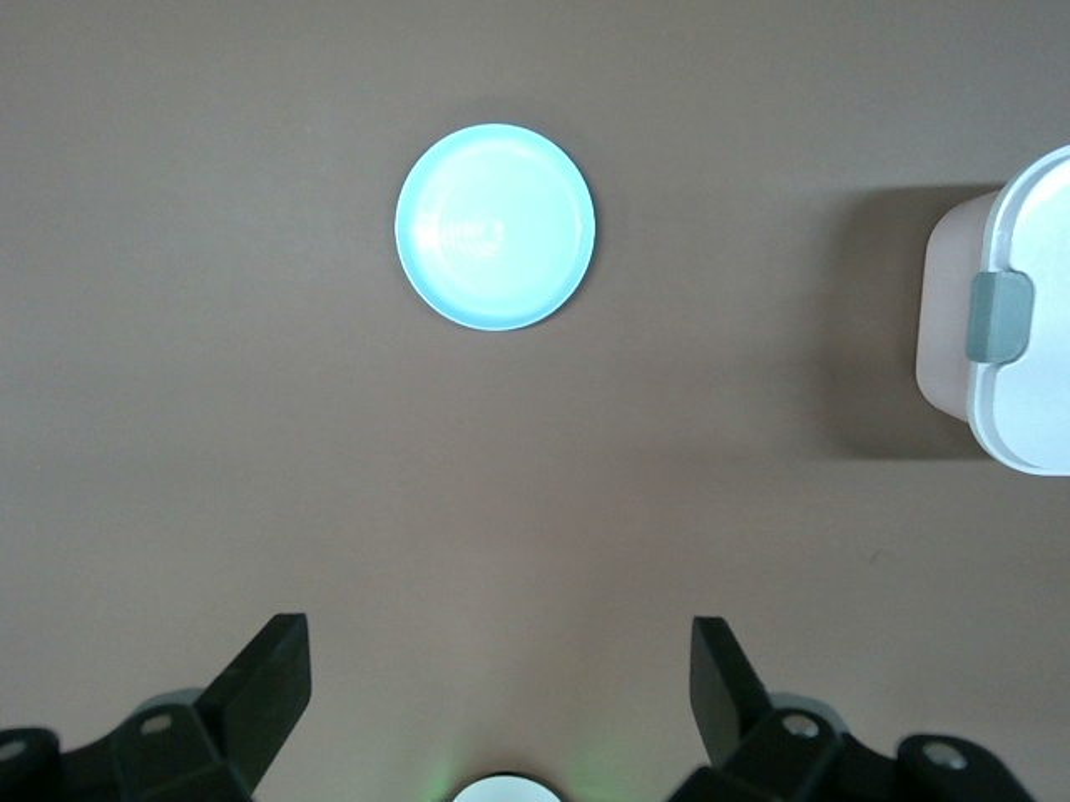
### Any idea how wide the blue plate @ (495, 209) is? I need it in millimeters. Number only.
185

